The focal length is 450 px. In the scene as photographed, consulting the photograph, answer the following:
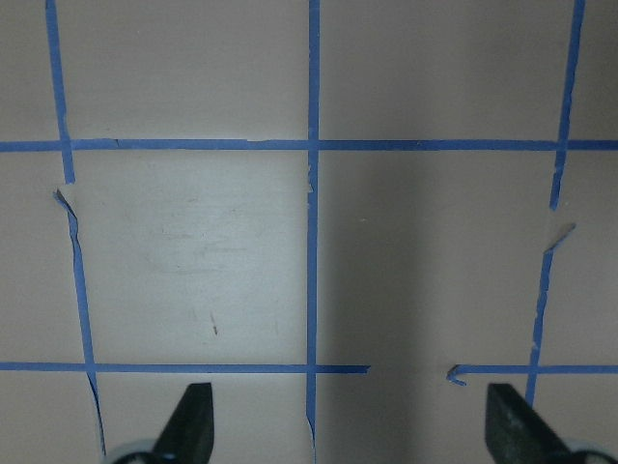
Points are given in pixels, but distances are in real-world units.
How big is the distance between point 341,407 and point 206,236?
0.239m

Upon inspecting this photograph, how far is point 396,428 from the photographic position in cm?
50.0

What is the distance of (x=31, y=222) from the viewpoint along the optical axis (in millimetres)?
447

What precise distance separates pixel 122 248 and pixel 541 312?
1.437 ft

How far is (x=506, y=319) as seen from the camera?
1.541 feet

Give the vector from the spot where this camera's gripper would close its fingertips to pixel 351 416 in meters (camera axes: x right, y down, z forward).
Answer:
(0.031, 0.147, 0.336)

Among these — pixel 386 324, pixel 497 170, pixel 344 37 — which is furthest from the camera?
pixel 386 324

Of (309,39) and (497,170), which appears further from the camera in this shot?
(497,170)

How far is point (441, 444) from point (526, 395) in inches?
4.27

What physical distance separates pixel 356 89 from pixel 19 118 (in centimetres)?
32.1

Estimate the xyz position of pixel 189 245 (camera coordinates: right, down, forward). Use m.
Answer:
(-0.125, 0.014, 0.452)

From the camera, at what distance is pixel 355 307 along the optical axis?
46.7 cm

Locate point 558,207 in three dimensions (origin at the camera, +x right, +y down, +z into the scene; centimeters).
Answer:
(24.3, -2.4, 44.2)

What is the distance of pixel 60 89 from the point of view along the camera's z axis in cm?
41.7

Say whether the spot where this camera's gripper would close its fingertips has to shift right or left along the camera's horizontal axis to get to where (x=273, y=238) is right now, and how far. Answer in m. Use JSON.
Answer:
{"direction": "left", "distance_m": 0.052}

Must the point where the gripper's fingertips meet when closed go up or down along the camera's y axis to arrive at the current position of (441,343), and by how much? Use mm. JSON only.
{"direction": "down", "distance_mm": 61}

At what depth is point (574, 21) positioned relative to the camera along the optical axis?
1.320ft

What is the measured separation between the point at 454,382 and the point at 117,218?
39.3cm

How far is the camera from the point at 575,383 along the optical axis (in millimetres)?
487

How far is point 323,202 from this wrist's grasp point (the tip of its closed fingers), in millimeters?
294

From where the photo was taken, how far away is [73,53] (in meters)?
0.410

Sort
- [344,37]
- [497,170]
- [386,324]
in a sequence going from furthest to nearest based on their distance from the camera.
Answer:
[386,324]
[497,170]
[344,37]

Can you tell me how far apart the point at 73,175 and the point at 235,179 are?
158 millimetres

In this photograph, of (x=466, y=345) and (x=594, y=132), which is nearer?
(x=594, y=132)

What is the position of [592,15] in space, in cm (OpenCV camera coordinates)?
(25.2, -19.5, 40.1)

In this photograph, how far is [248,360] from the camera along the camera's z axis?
1.577 ft

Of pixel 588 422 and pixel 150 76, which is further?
pixel 588 422
